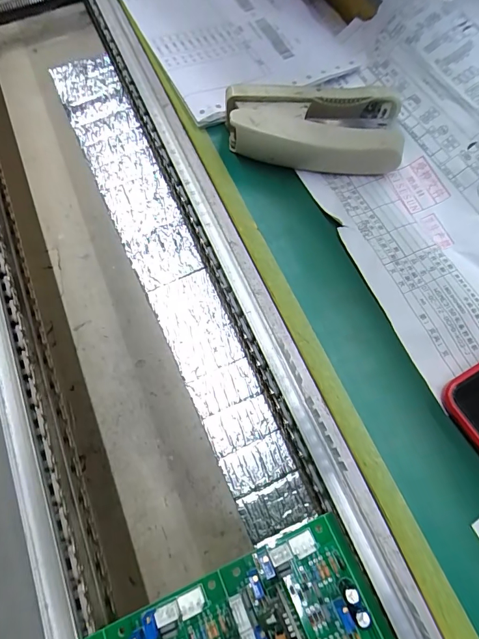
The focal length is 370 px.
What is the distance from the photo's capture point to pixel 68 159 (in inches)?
16.31

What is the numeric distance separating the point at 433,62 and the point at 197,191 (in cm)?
18.8

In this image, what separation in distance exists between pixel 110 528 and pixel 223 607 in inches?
5.43

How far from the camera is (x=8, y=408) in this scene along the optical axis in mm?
212

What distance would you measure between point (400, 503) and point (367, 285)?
120 millimetres

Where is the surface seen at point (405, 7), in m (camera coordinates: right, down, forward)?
(0.121, -0.228, 0.271)

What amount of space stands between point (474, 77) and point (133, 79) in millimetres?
255

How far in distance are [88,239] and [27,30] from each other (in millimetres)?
345

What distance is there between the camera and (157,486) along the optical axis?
29.8 cm

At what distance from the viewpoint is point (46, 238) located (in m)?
0.38

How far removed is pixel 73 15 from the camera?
0.50 m

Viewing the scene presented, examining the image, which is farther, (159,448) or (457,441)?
(159,448)

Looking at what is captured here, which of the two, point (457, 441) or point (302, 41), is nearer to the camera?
point (457, 441)

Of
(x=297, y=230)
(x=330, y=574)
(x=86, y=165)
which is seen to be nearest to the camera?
(x=330, y=574)

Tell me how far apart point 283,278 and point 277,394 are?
70mm

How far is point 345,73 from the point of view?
11.30 inches

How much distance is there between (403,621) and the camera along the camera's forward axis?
173mm

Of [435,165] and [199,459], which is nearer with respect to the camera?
[435,165]

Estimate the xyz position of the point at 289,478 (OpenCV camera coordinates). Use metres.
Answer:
(0.039, 0.124, 0.290)

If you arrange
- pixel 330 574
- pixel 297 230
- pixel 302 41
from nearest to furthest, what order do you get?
pixel 330 574 < pixel 297 230 < pixel 302 41

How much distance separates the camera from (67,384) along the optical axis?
1.083 feet

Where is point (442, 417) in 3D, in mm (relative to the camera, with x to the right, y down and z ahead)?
(111, 53, 202)

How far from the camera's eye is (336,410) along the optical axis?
19.6 centimetres
